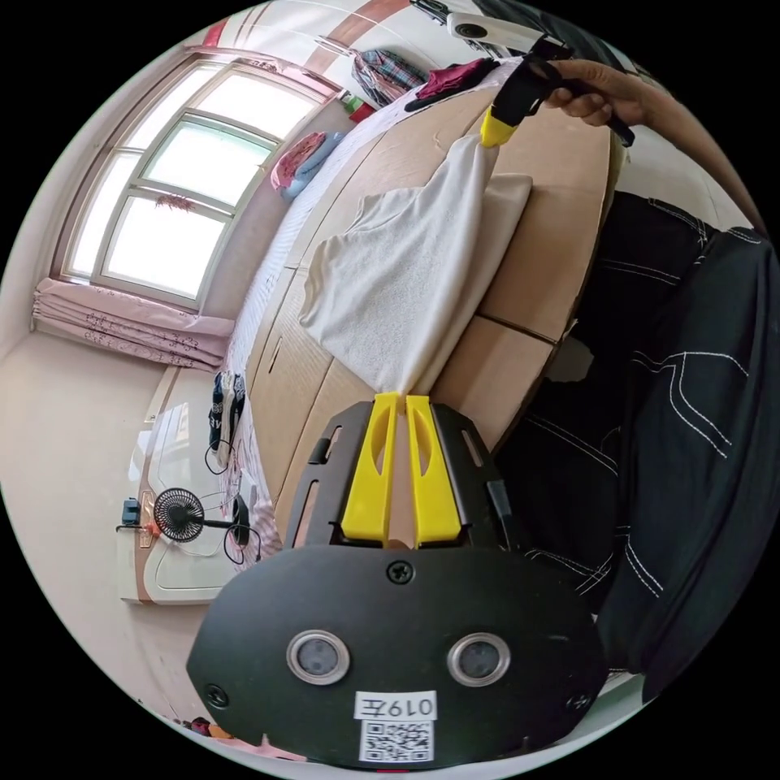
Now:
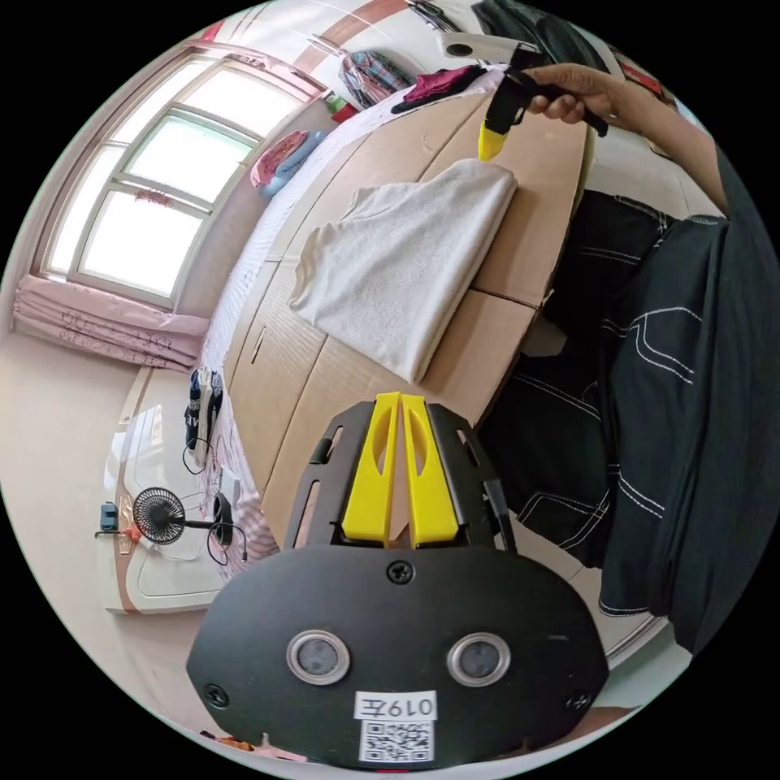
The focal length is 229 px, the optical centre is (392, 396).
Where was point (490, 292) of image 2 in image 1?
[503, 322]
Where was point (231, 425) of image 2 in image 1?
[251, 431]
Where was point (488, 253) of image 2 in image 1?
[500, 269]
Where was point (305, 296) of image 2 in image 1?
[313, 313]
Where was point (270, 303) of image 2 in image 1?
[286, 312]
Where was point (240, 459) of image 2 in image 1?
[257, 465]
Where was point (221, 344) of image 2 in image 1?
[244, 347]
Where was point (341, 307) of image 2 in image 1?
[344, 328]
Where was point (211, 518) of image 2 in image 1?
[230, 518]
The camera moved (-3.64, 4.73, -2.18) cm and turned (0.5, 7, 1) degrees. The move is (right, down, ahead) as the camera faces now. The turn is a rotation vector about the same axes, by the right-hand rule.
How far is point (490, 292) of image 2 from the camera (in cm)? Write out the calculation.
In image 1: (503, 322)
Lens distortion: too large to triangulate
Depth by eye ≈ 24.9 cm
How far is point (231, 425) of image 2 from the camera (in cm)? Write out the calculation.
In image 1: (251, 431)
Lens distortion: too large to triangulate
Depth by eye ≈ 79.8 cm
